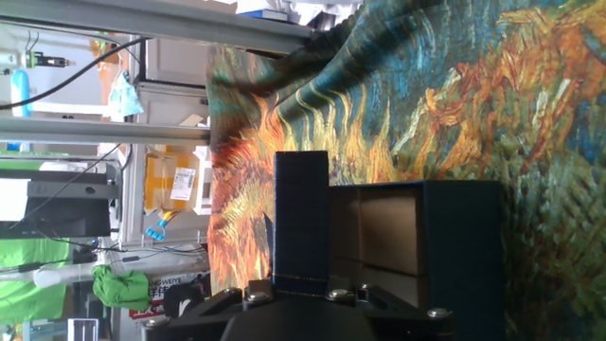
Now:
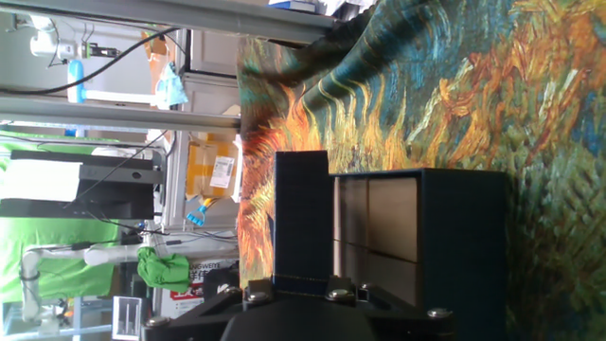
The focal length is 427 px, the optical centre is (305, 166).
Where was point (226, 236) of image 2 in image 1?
[186, 249]
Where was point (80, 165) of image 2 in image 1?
[27, 181]
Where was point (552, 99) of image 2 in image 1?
[545, 109]
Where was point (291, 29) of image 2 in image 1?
[269, 39]
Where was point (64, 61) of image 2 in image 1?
[6, 71]
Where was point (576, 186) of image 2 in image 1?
[574, 193]
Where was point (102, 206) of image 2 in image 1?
[54, 225]
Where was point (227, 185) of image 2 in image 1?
[189, 197]
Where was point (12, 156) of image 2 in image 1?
out of view
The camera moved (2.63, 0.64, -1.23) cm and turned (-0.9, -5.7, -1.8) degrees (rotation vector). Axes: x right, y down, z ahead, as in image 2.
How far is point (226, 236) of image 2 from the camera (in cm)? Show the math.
In image 1: (186, 249)
Lens distortion: small
With the camera's turn undone = (186, 249) rotated by (0.9, 5.7, 1.8) degrees = (229, 237)
Disparity in x = 229 − 226 = 3 px, too small to triangulate
Depth by eye ≈ 302.5 cm
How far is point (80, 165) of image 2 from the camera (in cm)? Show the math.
In image 1: (27, 181)
Lens distortion: small
With the camera's turn undone = (27, 181) rotated by (0.9, 5.7, 1.8) degrees = (84, 166)
Disparity in x = 84 − 80 = 4 px, too small to triangulate
Depth by eye ≈ 190.8 cm
